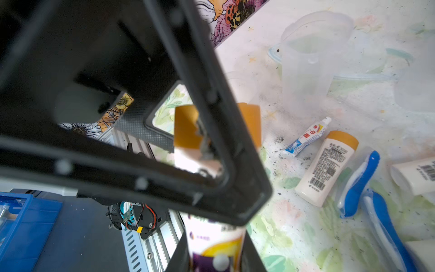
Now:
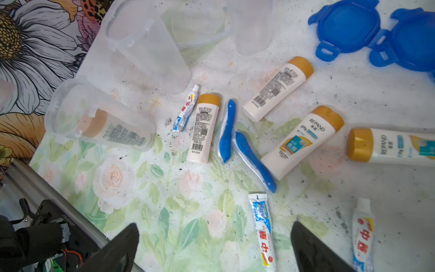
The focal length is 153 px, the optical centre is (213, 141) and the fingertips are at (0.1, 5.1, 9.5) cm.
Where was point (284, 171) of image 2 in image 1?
out of view
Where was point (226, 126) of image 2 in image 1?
[360, 178]
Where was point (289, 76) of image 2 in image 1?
out of view
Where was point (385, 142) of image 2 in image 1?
out of view
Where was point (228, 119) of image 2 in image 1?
[366, 172]
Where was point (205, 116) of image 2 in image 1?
[337, 155]
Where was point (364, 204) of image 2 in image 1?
out of view
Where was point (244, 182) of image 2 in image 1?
[364, 254]
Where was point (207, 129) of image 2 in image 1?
[335, 171]
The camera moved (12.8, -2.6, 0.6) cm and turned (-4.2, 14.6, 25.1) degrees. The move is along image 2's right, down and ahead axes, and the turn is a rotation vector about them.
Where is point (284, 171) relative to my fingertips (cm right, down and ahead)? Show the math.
In image 1: out of view, so can't triangulate
Estimated depth ≈ 21.5 cm
Right of the camera ≈ 10.0 cm
Down from the camera ≈ 3.9 cm
From the fingertips = (right, down, depth) − fingertips = (10.0, 3.9, 21.5) − (0.1, 5.1, 9.5) = (9.9, -1.2, 12.0) cm
Between the fingers? no
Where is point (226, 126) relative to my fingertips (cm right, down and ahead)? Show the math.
In image 1: (360, 178)
Lens distortion: small
Without the rotation = (360, 178) rotated by (4.2, -14.6, -25.1) degrees = (299, 115)
Parallax in x = 299 − 226 = 73 px
Pixels from centre = 299 − 213 = 86 px
Depth = (focal length × move right − pixels from centre × move ahead) / parallax = (153 × 12.8 − 86 × 0.6) / 73 = (1958.4 − 51.6) / 73 = 1906.8 / 73 = 26.1 cm
Right of the camera ≈ 2.2 cm
Down from the camera ≈ -2.4 cm
From the fingertips = (right, down, depth) − fingertips = (2.2, -2.4, 26.1) − (0.1, 5.1, 9.5) = (2.1, -7.5, 16.6) cm
Between the fingers? no
